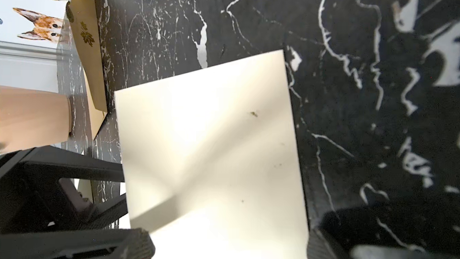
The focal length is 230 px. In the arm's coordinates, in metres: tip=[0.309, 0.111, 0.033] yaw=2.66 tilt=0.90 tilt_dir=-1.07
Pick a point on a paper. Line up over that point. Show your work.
Paper: at (213, 183)
Spot straight below the gripper: (260, 222)
Error right in the image: about -0.026 m
Error up in the image: about 0.013 m
Image right, in the arm's axes = (cos(yaw), sin(yaw)) = (cos(2.66), sin(2.66)) = (-0.886, 0.463)
Image up, in the arm's axes = (-sin(yaw), cos(yaw)) = (-0.463, -0.886)
Move = error right * image right + error up * image up = -0.026 * (-0.886, 0.463) + 0.013 * (-0.463, -0.886) = (0.017, -0.024) m
New position = tip + move = (0.309, 0.111) + (0.017, -0.024) = (0.326, 0.087) m
Length of the move = sqrt(0.017^2 + (-0.024)^2) = 0.029 m
Lined up before the move (within 0.02 m)? 0.029 >= 0.02, so no
